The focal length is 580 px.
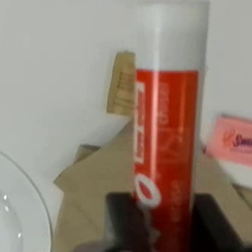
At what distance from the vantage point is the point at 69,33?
0.426 meters

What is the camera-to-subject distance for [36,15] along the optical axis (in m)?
0.422

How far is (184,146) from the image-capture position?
0.150m

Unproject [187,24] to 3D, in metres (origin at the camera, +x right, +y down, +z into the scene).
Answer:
(0.014, -0.024, 0.145)

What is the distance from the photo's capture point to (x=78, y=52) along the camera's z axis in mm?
431

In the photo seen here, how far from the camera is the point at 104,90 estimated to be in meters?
0.441

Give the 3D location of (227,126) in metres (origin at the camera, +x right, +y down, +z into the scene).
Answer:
(0.075, 0.001, 0.452)

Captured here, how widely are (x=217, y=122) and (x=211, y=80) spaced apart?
3.3 cm

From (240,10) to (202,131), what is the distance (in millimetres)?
92

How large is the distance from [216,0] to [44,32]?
12.3cm

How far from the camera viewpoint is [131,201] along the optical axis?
16.0 cm

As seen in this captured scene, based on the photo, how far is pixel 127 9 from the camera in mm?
422

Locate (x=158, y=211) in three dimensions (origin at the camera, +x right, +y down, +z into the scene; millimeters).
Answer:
(8, 22, 152)

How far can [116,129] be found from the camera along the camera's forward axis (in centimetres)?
45.1

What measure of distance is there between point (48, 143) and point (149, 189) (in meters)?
0.309

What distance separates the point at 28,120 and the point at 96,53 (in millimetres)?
74

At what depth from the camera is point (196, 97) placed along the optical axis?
0.149 m

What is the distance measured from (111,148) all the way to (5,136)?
8.4 cm
